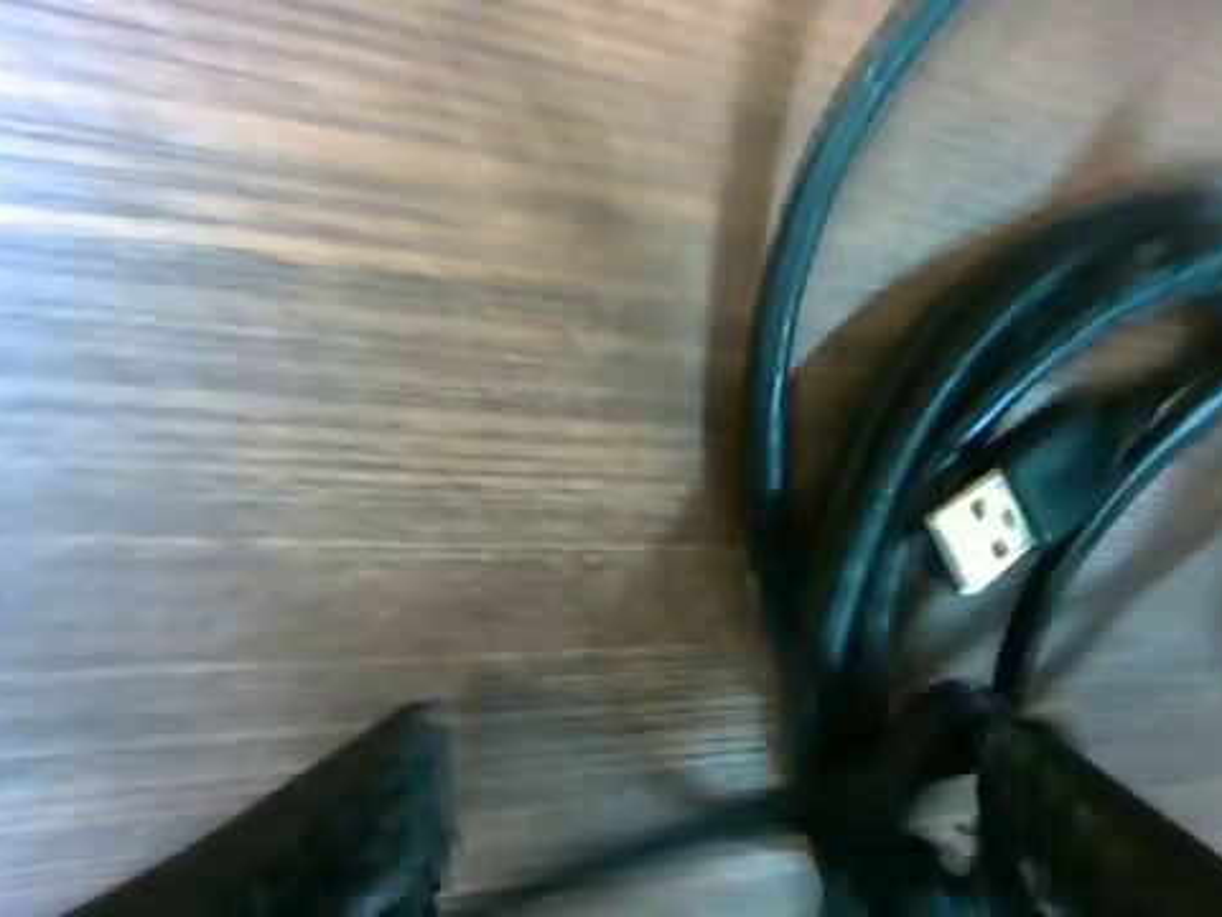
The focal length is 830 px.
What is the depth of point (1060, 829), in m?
0.077
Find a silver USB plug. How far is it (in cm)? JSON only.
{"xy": [983, 531], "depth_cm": 11.3}
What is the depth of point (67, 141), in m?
0.078
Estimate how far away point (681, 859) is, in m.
0.125
